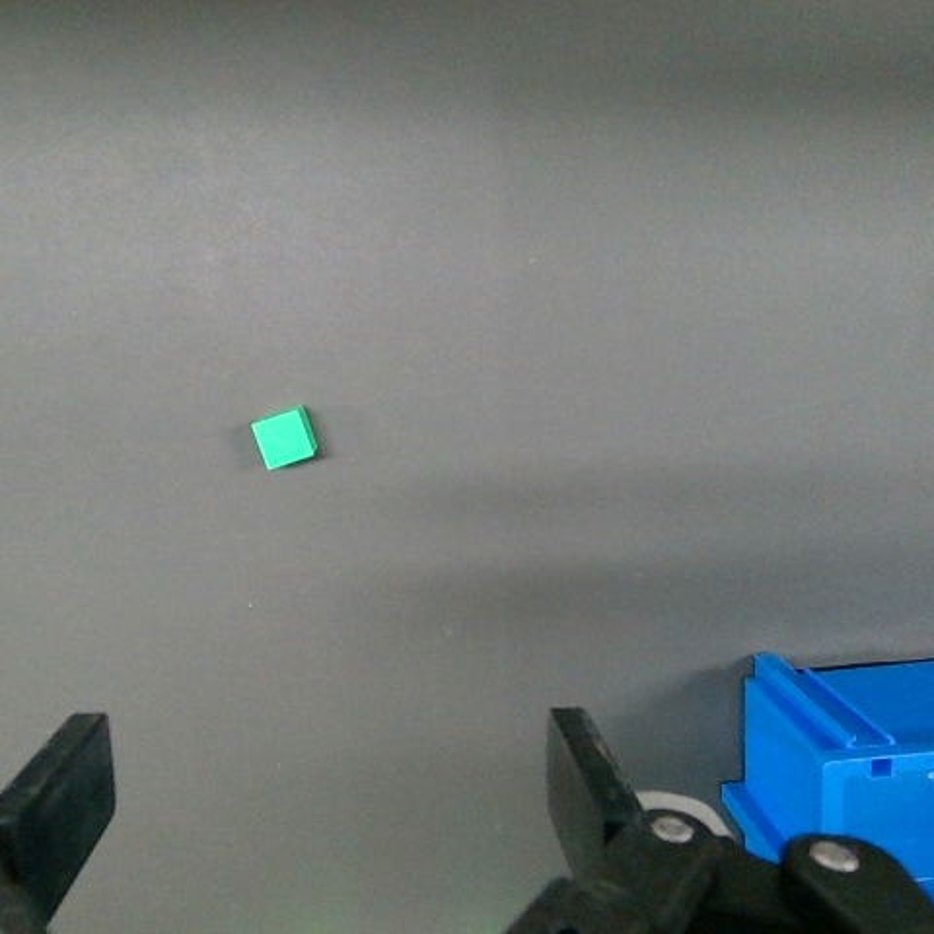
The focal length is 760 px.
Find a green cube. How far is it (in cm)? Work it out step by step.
Pixel: (285, 436)
Opposite edges: (260, 447), (311, 429)
Size in pixels = sqrt((311 - 260)**2 + (447 - 429)**2) = 54 px
True size ~ 4.1 cm
Depth = focal length * true size / size in pixels = 760 * 4.1 / 54 = 57.7 cm
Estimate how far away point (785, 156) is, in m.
0.529
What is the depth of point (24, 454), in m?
0.577
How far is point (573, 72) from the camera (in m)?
0.519
